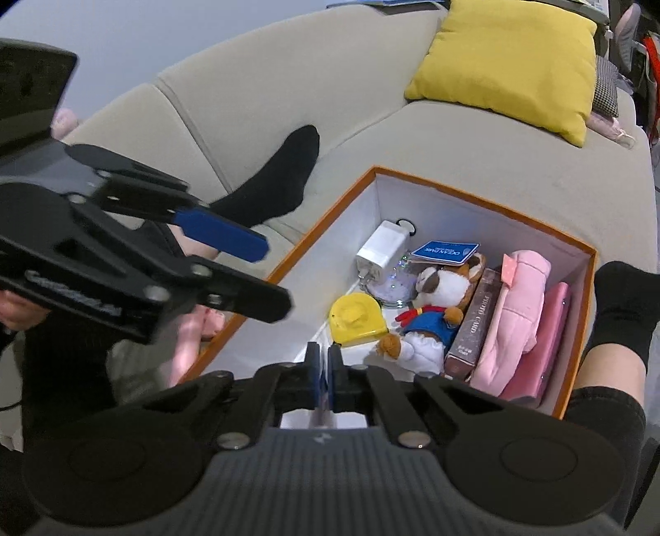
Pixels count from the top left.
Tell me the distance between the camera and the white charger located at (382, 252). I need it in centimetres. Digits only.
=> 30.2
I want to know how far the brown card box located at (474, 322) is from the camera. I need it in centimetres. Digits only.
=> 23.3
How far is it from the white charger located at (382, 252) over to the brown card box located at (474, 322)? I need it in centimetres. Digits only.
=> 11.4
distance from camera to the yellow tape measure located at (357, 320)? I need it in centimetres. Digits only.
=> 29.8
Is the point at (210, 178) nearer to the point the photo was taken from than the plush toy located at (433, 309)? (Y/N)
=> N.
What depth does the camera see the point at (264, 79) at? I need it in centimetres. Digits only.
=> 47.5
hey which is further back, the point at (383, 184) or the point at (329, 139)
=> point at (329, 139)
How far from the camera would you say the point at (247, 170) is? I need it in centimetres. Digits only.
=> 51.2
